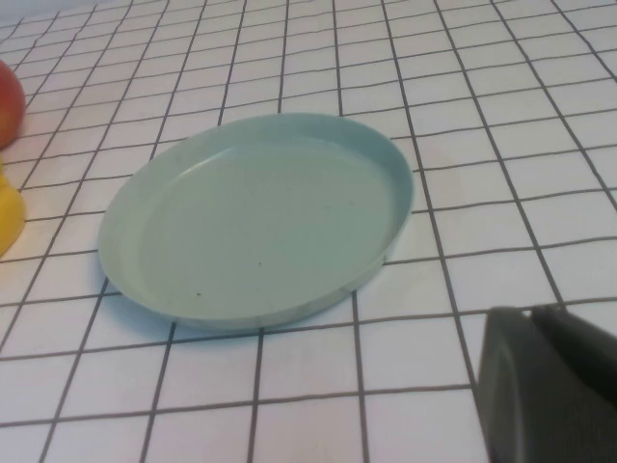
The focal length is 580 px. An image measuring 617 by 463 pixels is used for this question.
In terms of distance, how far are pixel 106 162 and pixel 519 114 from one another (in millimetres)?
329

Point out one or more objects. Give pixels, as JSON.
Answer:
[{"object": "apple", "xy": [9, 101]}]

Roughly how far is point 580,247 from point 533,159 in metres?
0.090

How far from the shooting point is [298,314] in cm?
30.9

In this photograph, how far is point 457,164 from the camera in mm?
407

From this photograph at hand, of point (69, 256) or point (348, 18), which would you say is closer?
point (69, 256)

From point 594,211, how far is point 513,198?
4.6cm

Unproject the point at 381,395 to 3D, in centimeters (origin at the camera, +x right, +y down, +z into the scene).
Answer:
(3.5, 7.2, 27.6)

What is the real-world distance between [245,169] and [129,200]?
0.278 feet

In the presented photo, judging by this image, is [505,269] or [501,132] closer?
[505,269]

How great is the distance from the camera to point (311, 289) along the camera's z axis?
0.329 metres

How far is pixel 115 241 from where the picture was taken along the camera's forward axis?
1.217ft

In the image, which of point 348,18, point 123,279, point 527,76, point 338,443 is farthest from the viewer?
point 348,18

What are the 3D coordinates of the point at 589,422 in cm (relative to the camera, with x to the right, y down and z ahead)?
(3.3, 2.1, 6.9)

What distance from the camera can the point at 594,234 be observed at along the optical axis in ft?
1.099

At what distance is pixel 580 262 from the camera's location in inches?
12.59

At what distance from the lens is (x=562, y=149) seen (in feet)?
1.316

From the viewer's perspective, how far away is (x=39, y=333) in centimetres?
34.6
